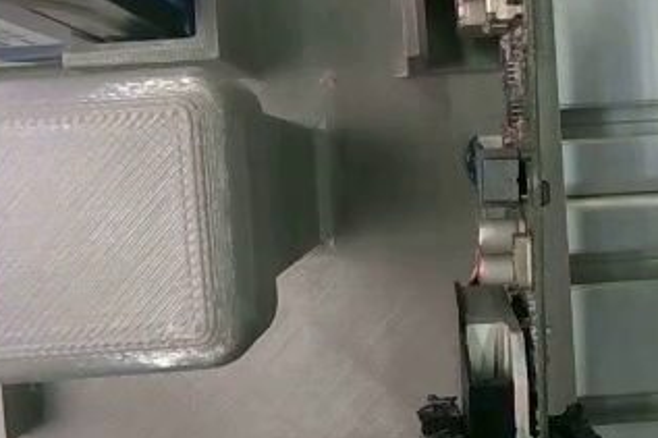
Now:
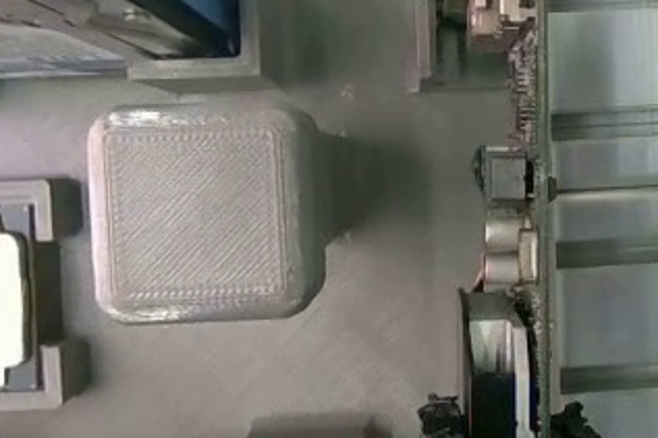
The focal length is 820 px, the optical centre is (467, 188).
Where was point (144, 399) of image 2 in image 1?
[103, 437]
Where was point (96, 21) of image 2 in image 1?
out of view
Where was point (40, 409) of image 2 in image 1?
out of view
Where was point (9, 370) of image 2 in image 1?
out of view
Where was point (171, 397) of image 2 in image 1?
[134, 434]
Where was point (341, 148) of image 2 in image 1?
[320, 142]
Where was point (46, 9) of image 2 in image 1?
out of view
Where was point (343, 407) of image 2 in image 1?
out of view
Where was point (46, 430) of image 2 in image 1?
out of view
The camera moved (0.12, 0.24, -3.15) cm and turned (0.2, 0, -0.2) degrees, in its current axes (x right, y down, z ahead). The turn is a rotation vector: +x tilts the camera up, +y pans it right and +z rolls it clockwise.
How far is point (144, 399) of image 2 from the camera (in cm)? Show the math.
Same point in image 1: (103, 437)
Lens distortion: small
Without the rotation = (103, 437) rotated by (-0.2, 0, 0.2) degrees = (102, 439)
Parallax in x = 102 - 144 = -42 px
Pixels from centre = 102 - 467 = -365 px
Depth = (focal length · move right - pixels from centre · move ahead) / parallax = (820 · 0.12 - (-365) · (-3.15)) / (-42) = (98.4 - 1149.75) / (-42) = -1051.35 / (-42) = 25.0 cm
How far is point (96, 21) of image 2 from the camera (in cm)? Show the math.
Same point in image 1: out of view, so can't triangulate
Depth ≈ 15.8 cm
